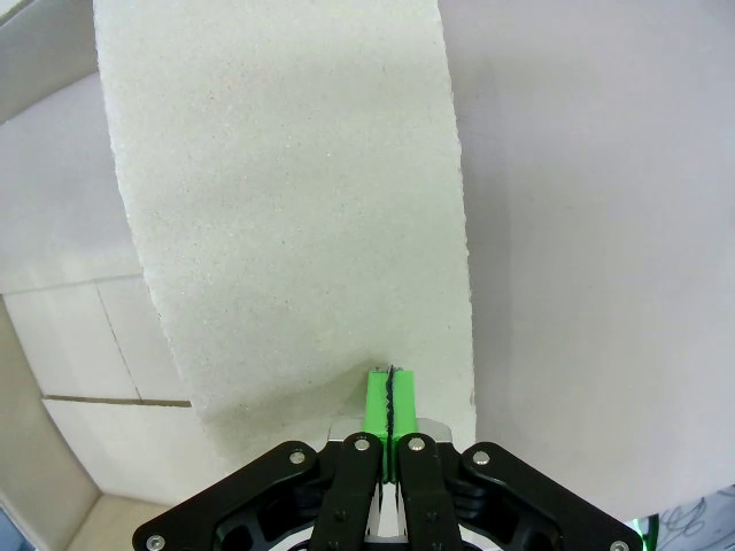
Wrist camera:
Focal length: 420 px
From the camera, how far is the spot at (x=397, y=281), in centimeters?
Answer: 13.4 centimeters.
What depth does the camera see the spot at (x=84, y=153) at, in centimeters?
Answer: 19.9 centimeters.
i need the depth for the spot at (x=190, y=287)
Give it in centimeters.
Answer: 12.2 centimeters.
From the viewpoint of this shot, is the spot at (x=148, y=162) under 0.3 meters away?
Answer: Yep.
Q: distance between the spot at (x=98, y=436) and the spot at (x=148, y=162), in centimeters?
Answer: 29.2 centimeters.
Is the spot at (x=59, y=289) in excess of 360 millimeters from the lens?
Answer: Nope.
